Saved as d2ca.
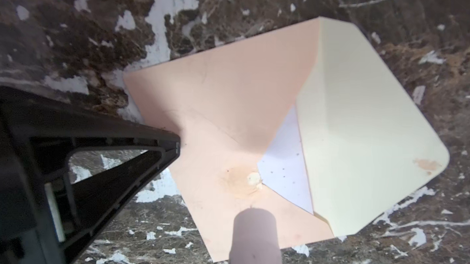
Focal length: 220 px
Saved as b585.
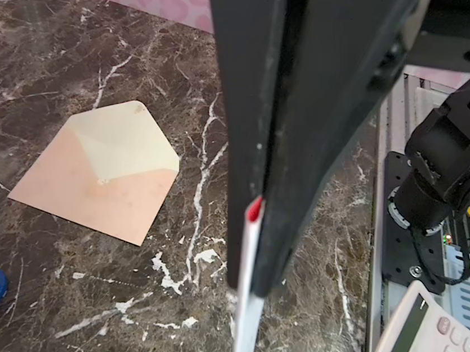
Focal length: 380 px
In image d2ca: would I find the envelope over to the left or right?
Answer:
right
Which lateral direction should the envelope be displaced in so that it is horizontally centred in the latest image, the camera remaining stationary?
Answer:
right
